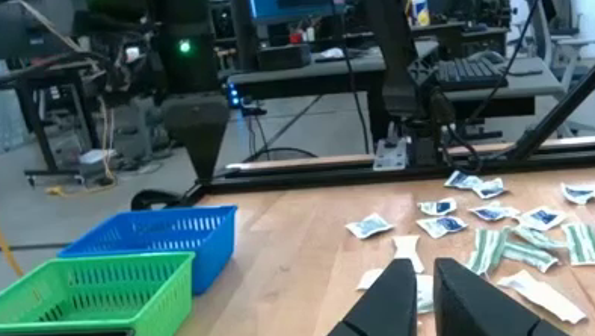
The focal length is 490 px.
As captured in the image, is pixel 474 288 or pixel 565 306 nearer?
pixel 474 288

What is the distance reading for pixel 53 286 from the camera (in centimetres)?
49.9

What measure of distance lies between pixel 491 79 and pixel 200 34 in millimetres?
734

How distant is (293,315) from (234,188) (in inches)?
16.48

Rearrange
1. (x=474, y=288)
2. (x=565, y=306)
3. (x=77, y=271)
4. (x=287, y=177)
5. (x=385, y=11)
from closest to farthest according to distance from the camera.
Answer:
(x=474, y=288)
(x=565, y=306)
(x=77, y=271)
(x=385, y=11)
(x=287, y=177)

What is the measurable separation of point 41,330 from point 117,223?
0.781 feet

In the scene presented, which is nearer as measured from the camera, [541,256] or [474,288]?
[474,288]

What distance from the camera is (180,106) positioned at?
42.1 centimetres

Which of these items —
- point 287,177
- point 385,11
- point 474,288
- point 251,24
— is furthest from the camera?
point 251,24

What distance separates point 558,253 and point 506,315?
45.2 cm

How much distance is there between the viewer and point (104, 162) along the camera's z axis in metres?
3.760

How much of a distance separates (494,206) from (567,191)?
0.107 meters

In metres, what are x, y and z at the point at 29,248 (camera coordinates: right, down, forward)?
(-1.331, 0.412, 2.669)

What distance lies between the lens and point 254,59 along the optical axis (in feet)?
4.131

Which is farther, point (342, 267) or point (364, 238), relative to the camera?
point (364, 238)

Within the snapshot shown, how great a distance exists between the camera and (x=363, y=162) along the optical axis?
81.0 centimetres

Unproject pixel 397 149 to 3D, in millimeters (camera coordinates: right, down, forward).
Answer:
(174, -32, 830)

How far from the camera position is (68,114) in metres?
4.277

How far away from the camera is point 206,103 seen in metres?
0.428

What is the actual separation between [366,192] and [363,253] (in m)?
0.201

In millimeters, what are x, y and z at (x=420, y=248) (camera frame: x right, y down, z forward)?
(135, 89, 520)

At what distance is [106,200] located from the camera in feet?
10.615

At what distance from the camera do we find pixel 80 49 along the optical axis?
1.452 ft
